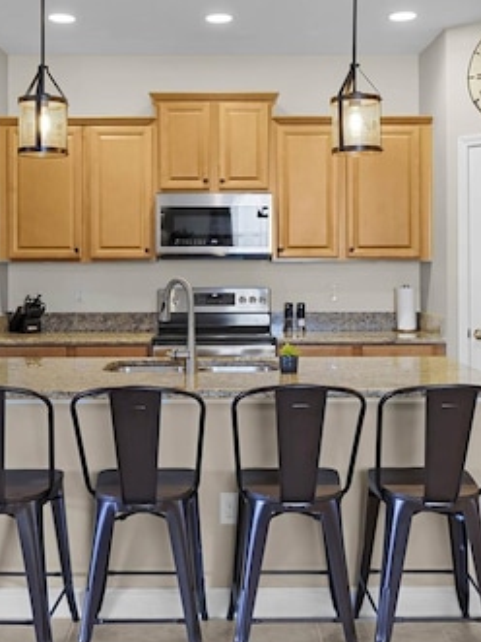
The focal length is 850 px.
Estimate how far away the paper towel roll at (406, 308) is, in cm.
564.8
